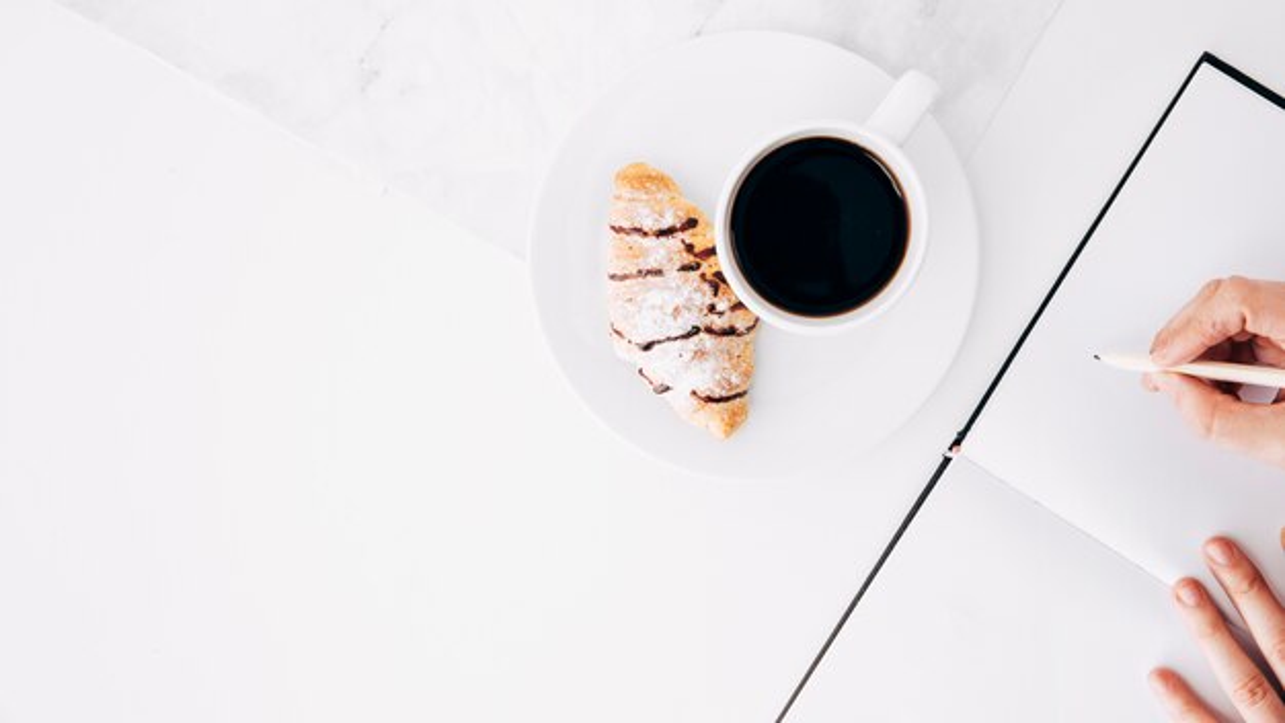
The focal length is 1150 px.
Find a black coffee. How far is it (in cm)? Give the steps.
Position in the image: (820, 226)
Edge pixels: (754, 288), (883, 165)
Apparent size = √((883 − 754)² + (288 − 165)²) = 178 px
True size ≈ 7.2 cm
Depth = focal length × true size ÷ apparent size = 1150 × 7.2 ÷ 178 = 46.5 cm
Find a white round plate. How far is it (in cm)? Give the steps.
Position in the image: (698, 157)
Edge pixels: (629, 74), (871, 444)
Apparent size = √((871 − 629)² + (444 − 74)²) = 442 px
True size ≈ 18.7 cm
Depth = focal length × true size ÷ apparent size = 1150 × 18.7 ÷ 442 = 48.7 cm
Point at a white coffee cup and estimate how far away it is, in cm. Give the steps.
Position in the image: (891, 159)
Edge pixels: (764, 321), (926, 77)
Apparent size = √((926 − 764)² + (321 − 77)²) = 293 px
True size ≈ 11.1 cm
Depth = focal length × true size ÷ apparent size = 1150 × 11.1 ÷ 293 = 43.6 cm
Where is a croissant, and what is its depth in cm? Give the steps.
Position in the image: (676, 302)
Edge pixels: (629, 165), (723, 438)
Apparent size = √((723 − 629)² + (438 − 165)²) = 289 px
True size ≈ 12.0 cm
Depth = focal length × true size ÷ apparent size = 1150 × 12.0 ÷ 289 = 47.8 cm
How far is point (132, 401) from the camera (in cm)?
55.7
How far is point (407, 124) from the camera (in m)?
0.536
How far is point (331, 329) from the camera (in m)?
0.548
